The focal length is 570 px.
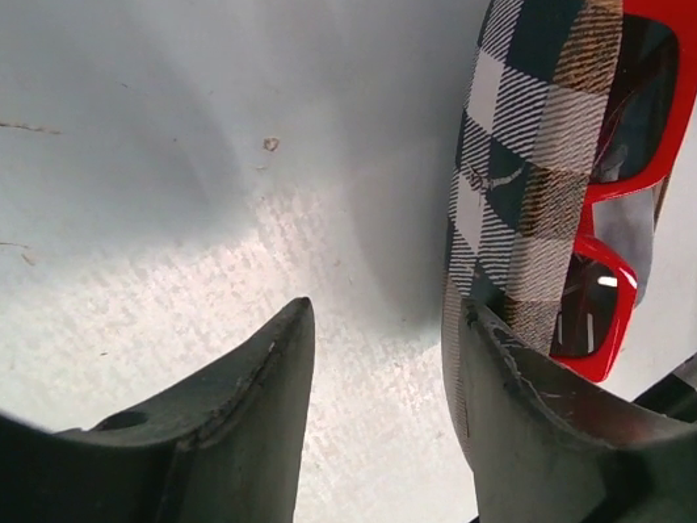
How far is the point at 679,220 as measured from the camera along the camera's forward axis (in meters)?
0.263

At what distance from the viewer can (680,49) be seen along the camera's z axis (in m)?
0.141

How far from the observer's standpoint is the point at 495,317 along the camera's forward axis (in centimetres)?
12.7

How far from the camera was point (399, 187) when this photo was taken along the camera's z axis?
0.592 ft

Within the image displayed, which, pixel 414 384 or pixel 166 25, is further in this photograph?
pixel 414 384

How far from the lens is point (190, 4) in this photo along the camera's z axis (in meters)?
0.129

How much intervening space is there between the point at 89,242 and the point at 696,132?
243 millimetres

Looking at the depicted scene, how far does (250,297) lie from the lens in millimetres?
175

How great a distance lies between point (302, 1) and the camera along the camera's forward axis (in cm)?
13.9

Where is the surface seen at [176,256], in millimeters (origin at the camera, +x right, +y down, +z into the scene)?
(-47, -1, 158)

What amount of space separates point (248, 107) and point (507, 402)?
101mm

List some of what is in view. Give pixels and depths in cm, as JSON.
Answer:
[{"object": "sunglasses", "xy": [662, 70], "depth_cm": 14.5}, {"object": "plaid lid", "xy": [534, 149], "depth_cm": 11.7}]

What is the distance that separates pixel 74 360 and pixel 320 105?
0.318 feet

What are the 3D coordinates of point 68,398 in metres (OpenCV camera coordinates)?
(-0.078, 0.038, 0.165)

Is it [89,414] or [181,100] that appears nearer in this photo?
[181,100]

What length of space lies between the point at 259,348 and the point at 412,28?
10.1 centimetres

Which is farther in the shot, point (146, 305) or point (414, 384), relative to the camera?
point (414, 384)

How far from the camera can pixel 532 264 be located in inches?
5.00
